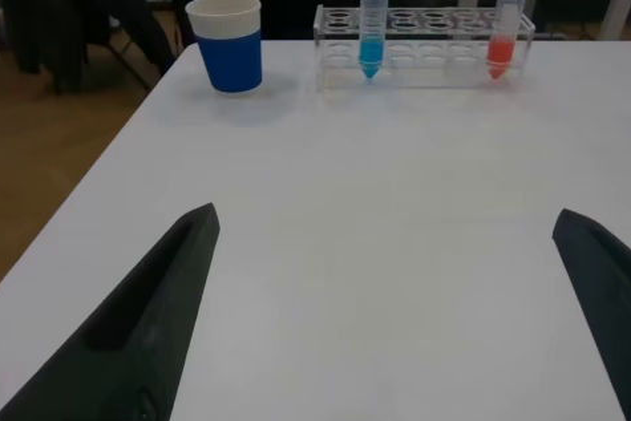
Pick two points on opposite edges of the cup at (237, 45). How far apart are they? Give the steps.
Physical size ≈ 6.2 cm
Edge pixels: (199, 46), (259, 45)
Apparent size = √((259 − 199)² + (46 − 45)²) = 60 px
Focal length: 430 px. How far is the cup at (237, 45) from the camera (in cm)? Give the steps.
Distance from the camera = focal length × physical size ÷ apparent size = 430 × 6.2 ÷ 60 = 44.4 cm
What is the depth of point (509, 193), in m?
0.360
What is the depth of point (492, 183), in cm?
36.9
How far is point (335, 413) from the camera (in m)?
0.225
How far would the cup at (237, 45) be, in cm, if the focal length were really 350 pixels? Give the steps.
Distance from the camera = focal length × physical size ÷ apparent size = 350 × 6.2 ÷ 60 = 36.2 cm
